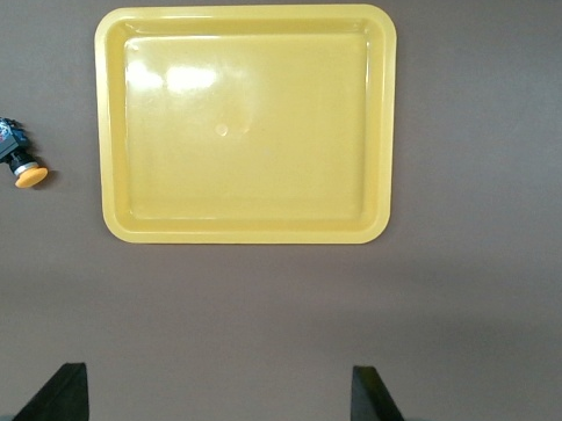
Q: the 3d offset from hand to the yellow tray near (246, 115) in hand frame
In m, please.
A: 0.006 metres right; 0.131 metres up; 0.384 metres forward
